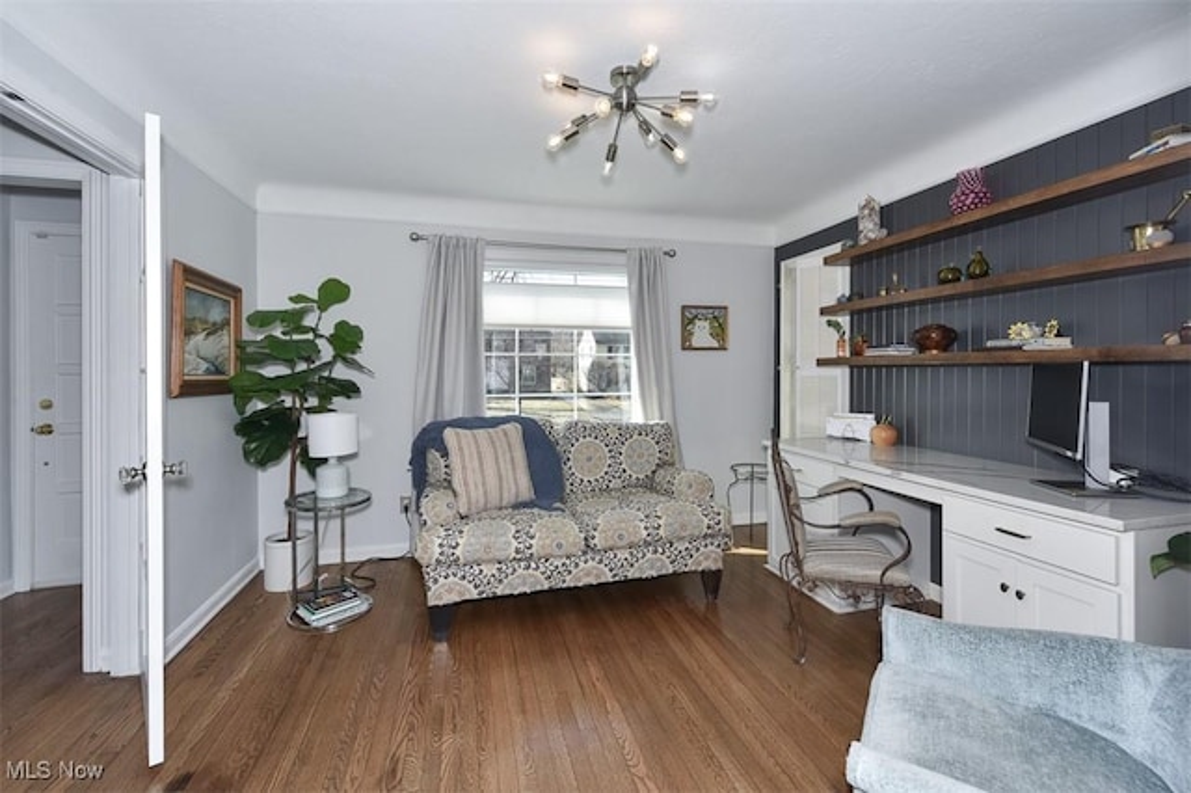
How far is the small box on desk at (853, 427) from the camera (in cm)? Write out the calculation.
Opposite edges: (826, 419), (875, 425)
Actual size ≈ 31.4 cm
Size in the image = √((875 - 826)² + (425 - 419)²) = 49 px
Focal length ≈ 530 px
Distance = focal length × actual size / size in the image = 530 × 31.4 / 49 = 339.6 cm
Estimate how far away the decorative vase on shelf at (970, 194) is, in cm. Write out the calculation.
Opposite edges: (947, 205), (990, 191)
Actual size ≈ 21.7 cm
Size in the image = √((990 - 947)² + (205 - 191)²) = 45 px
Distance = focal length × actual size / size in the image = 530 × 21.7 / 45 = 255.6 cm
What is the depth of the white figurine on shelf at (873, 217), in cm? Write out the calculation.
Opposite edges: (868, 195), (868, 243)
Actual size ≈ 29.0 cm
Size in the image = 243 - 195 = 48 px
Distance = focal length × actual size / size in the image = 530 × 29.0 / 48 = 320.2 cm
